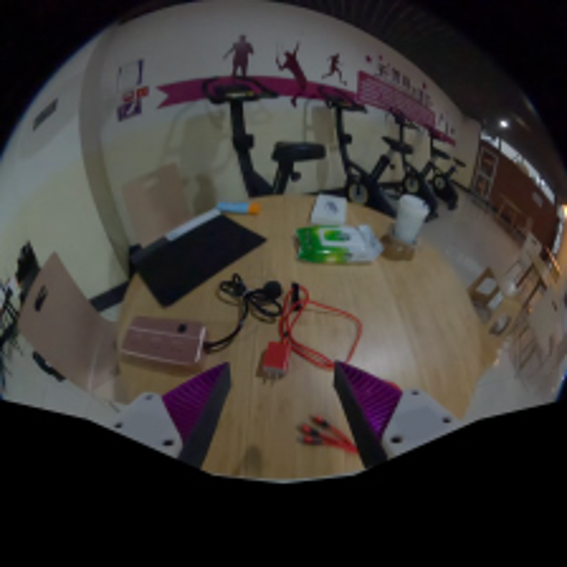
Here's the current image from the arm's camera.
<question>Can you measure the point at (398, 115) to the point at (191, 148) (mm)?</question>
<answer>That's roughly 2662 millimetres.</answer>
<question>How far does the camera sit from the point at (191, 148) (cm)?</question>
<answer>147.5 centimetres, roughly.</answer>
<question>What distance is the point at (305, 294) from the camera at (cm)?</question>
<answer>Looks like 45.3 centimetres.</answer>
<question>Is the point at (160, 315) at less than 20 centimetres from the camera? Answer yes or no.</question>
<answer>no</answer>
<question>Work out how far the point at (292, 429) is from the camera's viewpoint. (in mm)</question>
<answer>Depth: 268 millimetres.</answer>
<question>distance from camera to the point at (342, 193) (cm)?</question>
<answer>Roughly 274.2 centimetres.</answer>
